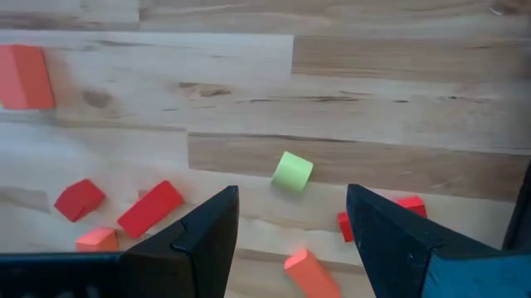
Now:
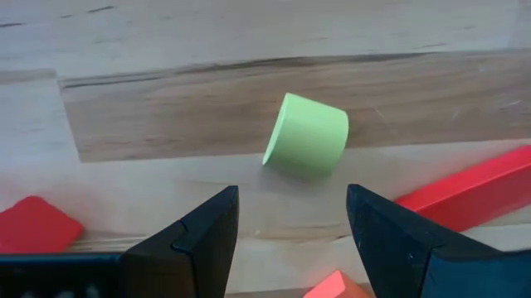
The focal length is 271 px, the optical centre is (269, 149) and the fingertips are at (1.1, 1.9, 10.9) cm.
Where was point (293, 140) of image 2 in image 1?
[283, 173]
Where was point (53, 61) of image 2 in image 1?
[186, 124]
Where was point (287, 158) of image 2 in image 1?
[280, 182]
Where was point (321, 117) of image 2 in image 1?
[299, 165]
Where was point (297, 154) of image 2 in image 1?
[284, 181]
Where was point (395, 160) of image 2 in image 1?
[339, 192]
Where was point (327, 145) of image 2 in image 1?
[299, 178]
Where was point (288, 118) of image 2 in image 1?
[283, 163]
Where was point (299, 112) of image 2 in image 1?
[289, 161]
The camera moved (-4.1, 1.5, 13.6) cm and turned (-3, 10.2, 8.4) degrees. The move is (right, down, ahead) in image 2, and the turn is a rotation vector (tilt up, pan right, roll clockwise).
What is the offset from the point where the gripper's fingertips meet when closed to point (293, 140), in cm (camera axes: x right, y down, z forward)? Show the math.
Match in image 1: (283, 173)
Lens distortion: small
Without the rotation = (283, 173) rotated by (3, -10.2, -8.4) degrees = (237, 160)
Disparity in x = 237 - 293 = -56 px
Pixels from centre = 237 - 269 = -32 px
Depth = (focal length · move right - pixels from centre · move ahead) / disparity = (271 · (-4.1) - (-32) · 13.6) / (-56) = (-1111.1 - (-435.2)) / (-56) = -675.9 / (-56) = 12.1 cm
Right of the camera = (x - centre x) · depth / focal length = (293 - 269) · 12.1 / 271 = 1.1 cm
Down from the camera = (y - centre y) · depth / focal length = (140 - 149) · 12.1 / 271 = -0.4 cm
From the fingertips = (right, down, depth) - fingertips = (1.1, -0.4, 12.1) - (1.1, 1.9, 10.9) = (0.0, -2.3, 1.2) cm
Is that point where the fingertips would close? no
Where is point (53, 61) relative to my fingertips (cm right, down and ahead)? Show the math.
Match in image 1: (186, 124)
Lens distortion: small
Without the rotation = (186, 124) rotated by (3, -10.2, -8.4) degrees = (125, 124)
Disparity in x = 125 - 53 = 72 px
Pixels from centre = 125 - 269 = -144 px
Depth = (focal length · move right - pixels from centre · move ahead) / disparity = (271 · (-4.1) - (-144) · 13.6) / 72 = (-1111.1 - (-1958.4)) / 72 = 847.3 / 72 = 11.8 cm
Right of the camera ≈ -9.6 cm
Down from the camera ≈ -3.9 cm
From the fingertips = (right, down, depth) - fingertips = (-9.6, -3.9, 11.8) - (1.1, 1.9, 10.9) = (-10.7, -5.8, 0.9) cm
Is that point where the fingertips would close? no
